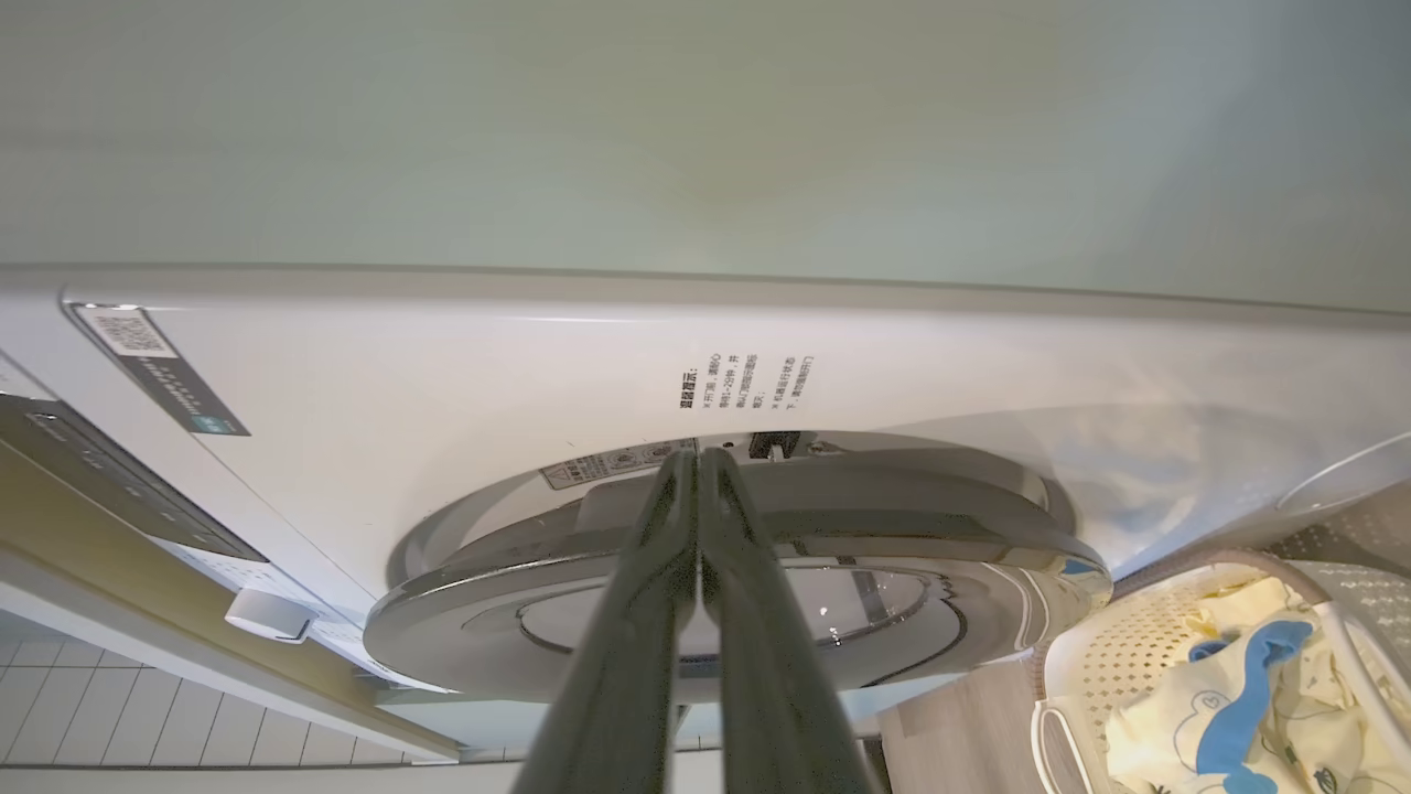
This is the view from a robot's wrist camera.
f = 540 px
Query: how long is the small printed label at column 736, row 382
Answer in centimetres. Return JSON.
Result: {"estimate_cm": 4.4}
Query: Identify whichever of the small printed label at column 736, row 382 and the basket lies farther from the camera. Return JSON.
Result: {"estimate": "basket"}
